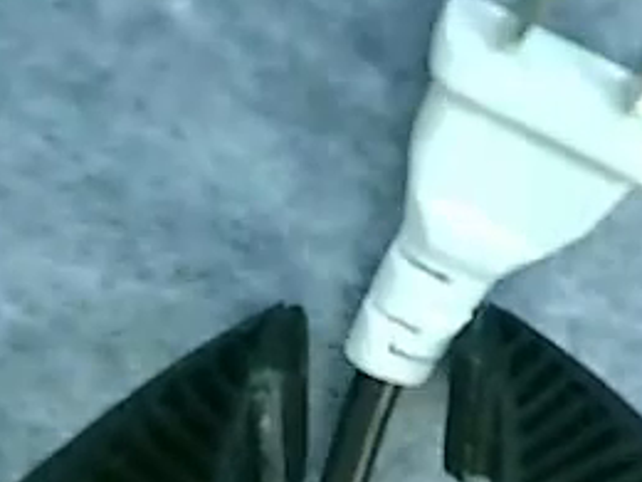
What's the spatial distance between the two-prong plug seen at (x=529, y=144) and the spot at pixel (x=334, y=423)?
0.045 m
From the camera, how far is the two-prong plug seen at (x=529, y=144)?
0.098 m
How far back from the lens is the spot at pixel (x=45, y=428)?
0.132 m
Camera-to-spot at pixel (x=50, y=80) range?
0.108 m
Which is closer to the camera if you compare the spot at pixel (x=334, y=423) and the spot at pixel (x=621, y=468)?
the spot at pixel (x=621, y=468)
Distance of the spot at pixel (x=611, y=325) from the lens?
0.118 m
